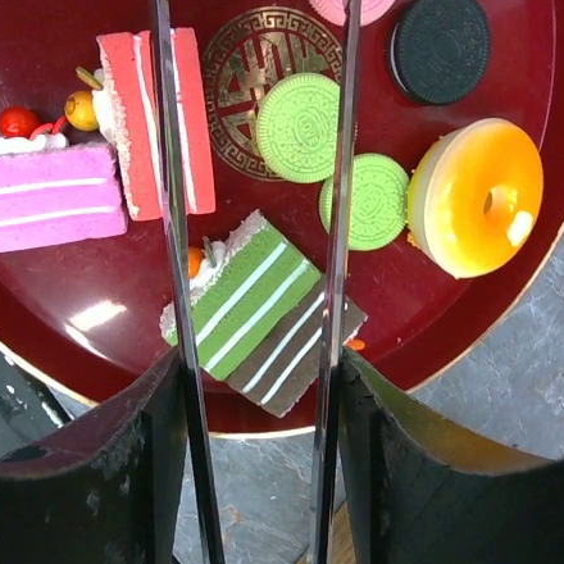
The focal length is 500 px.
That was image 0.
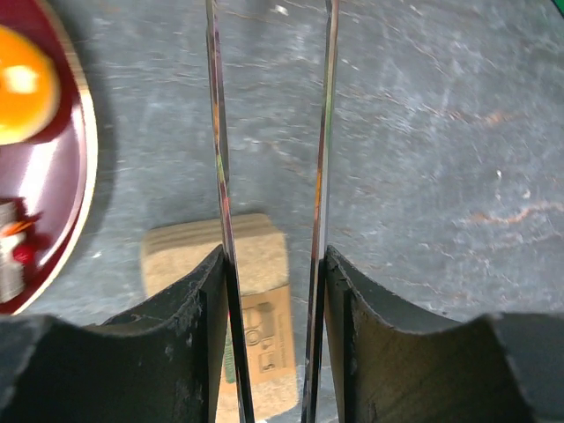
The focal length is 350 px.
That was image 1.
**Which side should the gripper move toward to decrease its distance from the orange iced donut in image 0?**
right

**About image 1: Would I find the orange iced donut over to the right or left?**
left

